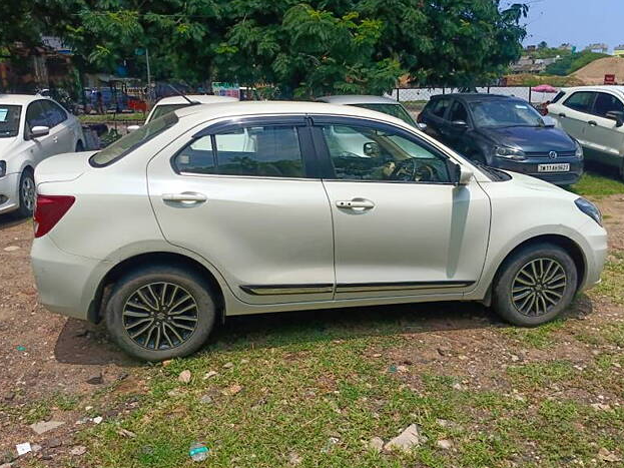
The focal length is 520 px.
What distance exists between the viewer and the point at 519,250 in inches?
148

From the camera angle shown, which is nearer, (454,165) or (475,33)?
(454,165)

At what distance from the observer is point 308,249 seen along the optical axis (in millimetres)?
3387

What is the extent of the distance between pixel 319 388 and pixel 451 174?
5.50 ft

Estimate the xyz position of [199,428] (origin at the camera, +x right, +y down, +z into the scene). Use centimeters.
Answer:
(-60, 105, 283)

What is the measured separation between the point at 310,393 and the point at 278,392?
192 millimetres

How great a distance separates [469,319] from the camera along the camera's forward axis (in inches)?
161

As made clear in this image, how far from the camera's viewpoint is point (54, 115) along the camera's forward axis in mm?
8323

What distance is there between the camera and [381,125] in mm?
3582

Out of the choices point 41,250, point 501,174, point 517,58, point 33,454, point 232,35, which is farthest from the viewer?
point 517,58

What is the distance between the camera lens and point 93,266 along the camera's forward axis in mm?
3138

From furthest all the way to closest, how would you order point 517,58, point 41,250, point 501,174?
point 517,58 > point 501,174 > point 41,250

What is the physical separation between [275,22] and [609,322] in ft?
24.5

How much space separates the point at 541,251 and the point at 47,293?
3.33 metres

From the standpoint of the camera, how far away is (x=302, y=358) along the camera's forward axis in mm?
3508

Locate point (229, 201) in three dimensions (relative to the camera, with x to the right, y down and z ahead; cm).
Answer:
(-50, -20, 322)

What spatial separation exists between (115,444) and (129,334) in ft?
2.55

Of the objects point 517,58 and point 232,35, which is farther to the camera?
point 517,58

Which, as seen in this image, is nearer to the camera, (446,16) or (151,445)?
(151,445)

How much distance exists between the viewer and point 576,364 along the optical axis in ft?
11.3

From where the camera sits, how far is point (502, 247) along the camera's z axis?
144 inches

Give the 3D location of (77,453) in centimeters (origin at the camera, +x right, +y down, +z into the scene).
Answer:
(-118, 111, 266)

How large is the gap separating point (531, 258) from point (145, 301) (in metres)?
2.68
